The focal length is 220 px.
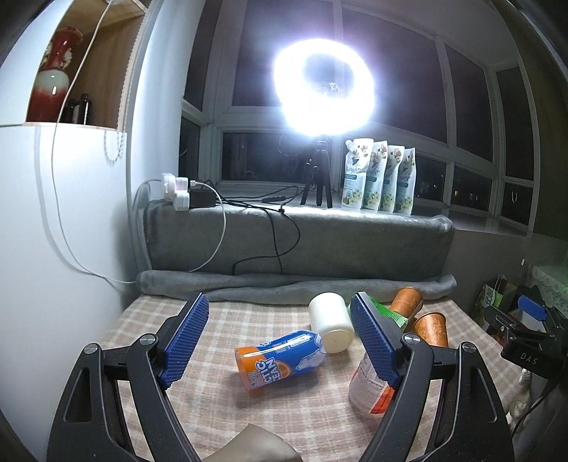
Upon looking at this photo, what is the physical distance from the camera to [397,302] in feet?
1.270

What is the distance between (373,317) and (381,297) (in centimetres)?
43.2

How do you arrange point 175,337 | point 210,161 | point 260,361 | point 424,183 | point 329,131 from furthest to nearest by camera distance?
point 424,183
point 210,161
point 329,131
point 260,361
point 175,337

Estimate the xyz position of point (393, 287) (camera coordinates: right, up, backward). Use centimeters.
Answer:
(27.0, -12.2, -46.0)

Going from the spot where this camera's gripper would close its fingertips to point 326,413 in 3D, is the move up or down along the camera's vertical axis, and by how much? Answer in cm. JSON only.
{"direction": "down", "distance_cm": 19.9}

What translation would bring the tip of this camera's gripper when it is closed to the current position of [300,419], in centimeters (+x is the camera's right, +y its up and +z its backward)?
(2.7, -19.9, -7.7)

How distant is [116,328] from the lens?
0.315 m

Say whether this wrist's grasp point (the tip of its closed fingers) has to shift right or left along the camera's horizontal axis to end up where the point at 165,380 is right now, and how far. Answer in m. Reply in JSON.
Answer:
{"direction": "left", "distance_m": 0.043}

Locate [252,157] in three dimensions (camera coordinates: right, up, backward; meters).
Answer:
(-0.159, 0.448, -1.188)

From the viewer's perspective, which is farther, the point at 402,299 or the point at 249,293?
the point at 249,293

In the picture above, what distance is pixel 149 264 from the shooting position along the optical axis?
48.5 centimetres

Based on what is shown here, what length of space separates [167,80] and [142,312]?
67.1 centimetres

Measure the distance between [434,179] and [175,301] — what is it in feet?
5.314

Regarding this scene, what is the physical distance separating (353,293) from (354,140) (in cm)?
46.5

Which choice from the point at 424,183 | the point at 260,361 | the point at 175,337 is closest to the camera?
the point at 175,337

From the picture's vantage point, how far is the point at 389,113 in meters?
1.075

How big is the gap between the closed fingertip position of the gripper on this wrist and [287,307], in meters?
0.351

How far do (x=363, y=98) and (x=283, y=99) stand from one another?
21.9cm

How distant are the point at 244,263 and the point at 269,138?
90.1 centimetres

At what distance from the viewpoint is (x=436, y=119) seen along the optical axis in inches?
42.13

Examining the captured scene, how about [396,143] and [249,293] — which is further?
[396,143]

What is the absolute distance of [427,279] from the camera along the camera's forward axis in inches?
20.23

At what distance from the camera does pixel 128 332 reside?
0.314m

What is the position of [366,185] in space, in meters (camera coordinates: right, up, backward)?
(0.276, 0.161, -0.644)

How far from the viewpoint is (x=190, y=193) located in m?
0.456

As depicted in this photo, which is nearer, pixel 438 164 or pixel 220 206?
pixel 220 206

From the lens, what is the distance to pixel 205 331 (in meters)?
0.361
